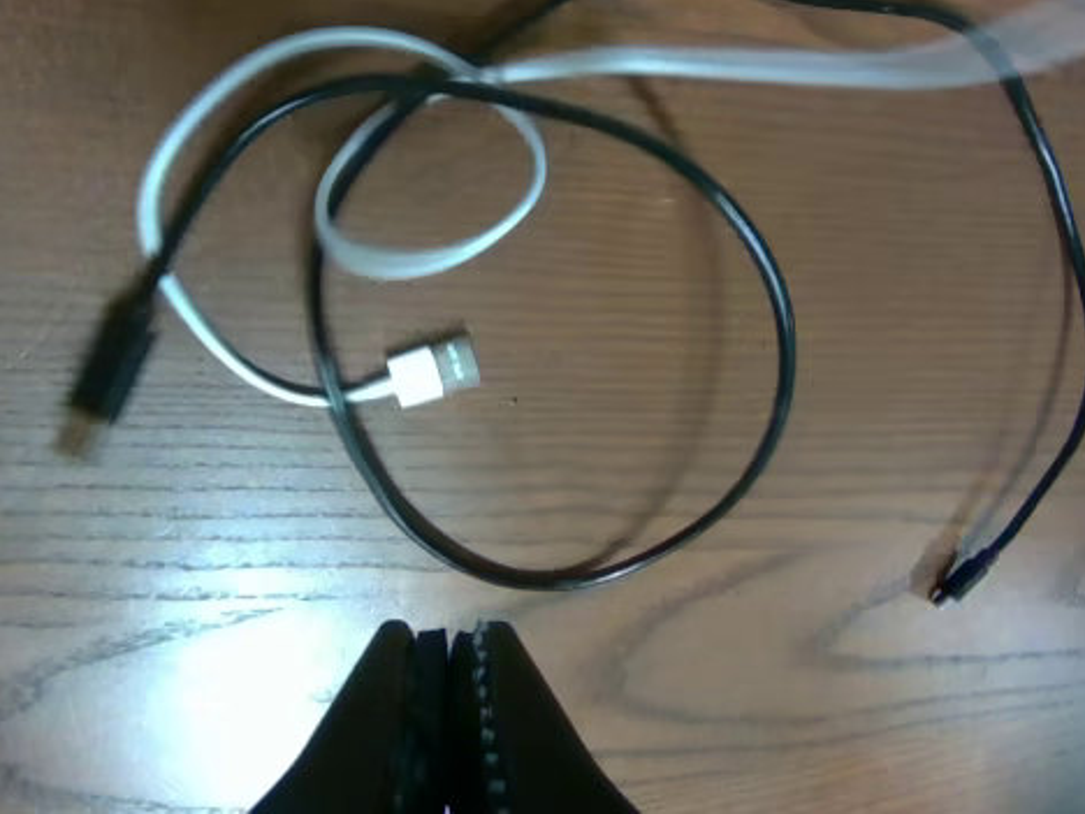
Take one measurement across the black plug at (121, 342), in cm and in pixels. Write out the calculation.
True size ≈ 5.3 cm
Opposite edges: (74, 455), (149, 278)
Size in pixels = √((149 − 74)² + (455 − 278)²) = 192 px
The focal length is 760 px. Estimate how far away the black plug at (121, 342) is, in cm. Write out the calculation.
Depth = focal length × true size ÷ size in pixels = 760 × 5.3 ÷ 192 = 21.0 cm
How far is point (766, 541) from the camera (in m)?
0.286
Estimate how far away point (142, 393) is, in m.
0.207
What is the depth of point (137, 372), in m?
0.205
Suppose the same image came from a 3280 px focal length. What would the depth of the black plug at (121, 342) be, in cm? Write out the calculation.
Depth = focal length × true size ÷ size in pixels = 3280 × 5.3 ÷ 192 = 90.5 cm
